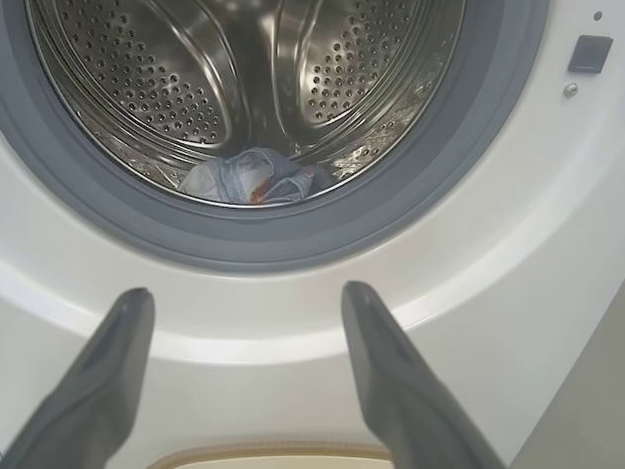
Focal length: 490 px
range offset the steel drum located at (122, 43) behind the spot at (481, 268) (inches) = 7.6
estimated depth of the spot at (336, 383) (inches) = 16.7
estimated depth of the spot at (465, 267) (inches) = 15.4
viewer distance to the spot at (528, 409) (inches) = 19.4
